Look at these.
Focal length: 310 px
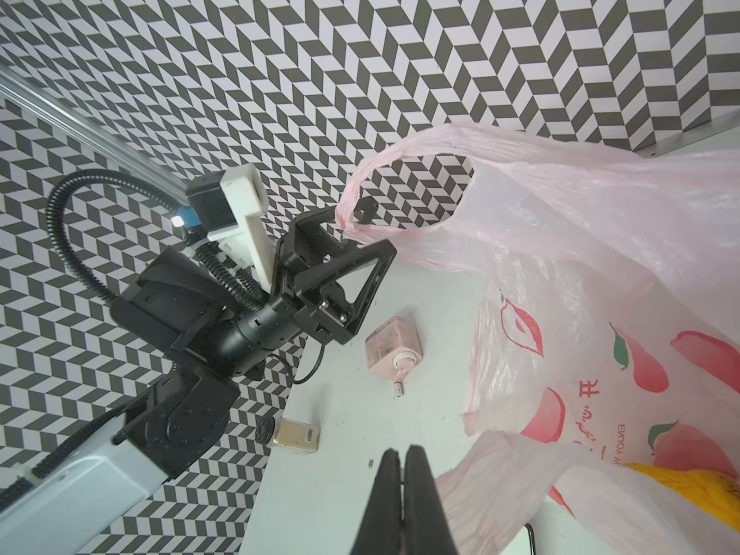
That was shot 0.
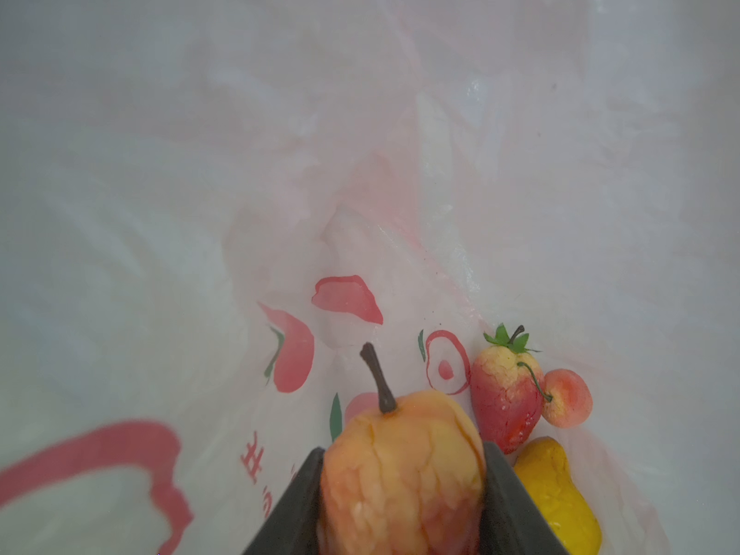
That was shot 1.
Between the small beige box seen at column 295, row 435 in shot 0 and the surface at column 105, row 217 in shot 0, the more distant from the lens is the surface at column 105, row 217 in shot 0.
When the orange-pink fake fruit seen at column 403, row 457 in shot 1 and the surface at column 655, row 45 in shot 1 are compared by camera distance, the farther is the surface at column 655, row 45 in shot 1.
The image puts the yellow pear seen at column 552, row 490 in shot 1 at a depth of 202 millimeters.
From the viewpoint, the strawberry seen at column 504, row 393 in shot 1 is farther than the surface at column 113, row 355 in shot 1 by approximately 58 millimeters.
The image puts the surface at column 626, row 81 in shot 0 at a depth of 323 millimeters.
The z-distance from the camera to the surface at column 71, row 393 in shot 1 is 157 millimeters.
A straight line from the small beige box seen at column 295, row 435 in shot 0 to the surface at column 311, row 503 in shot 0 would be 96 millimeters long.
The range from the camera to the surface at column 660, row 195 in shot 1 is 253 millimeters.
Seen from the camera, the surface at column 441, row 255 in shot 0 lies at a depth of 251 millimeters.
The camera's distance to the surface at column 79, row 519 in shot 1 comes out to 143 millimeters.
